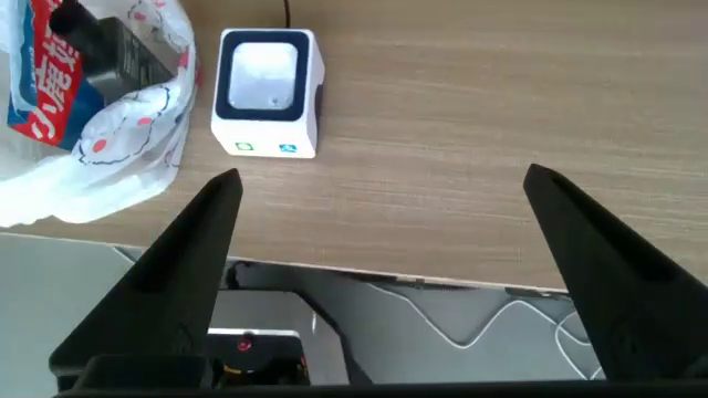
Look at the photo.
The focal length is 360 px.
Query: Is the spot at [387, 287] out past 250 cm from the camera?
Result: no
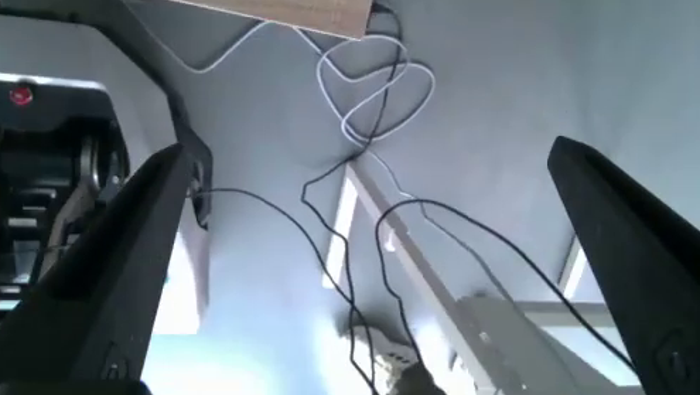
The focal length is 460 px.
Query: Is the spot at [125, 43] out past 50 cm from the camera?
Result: yes
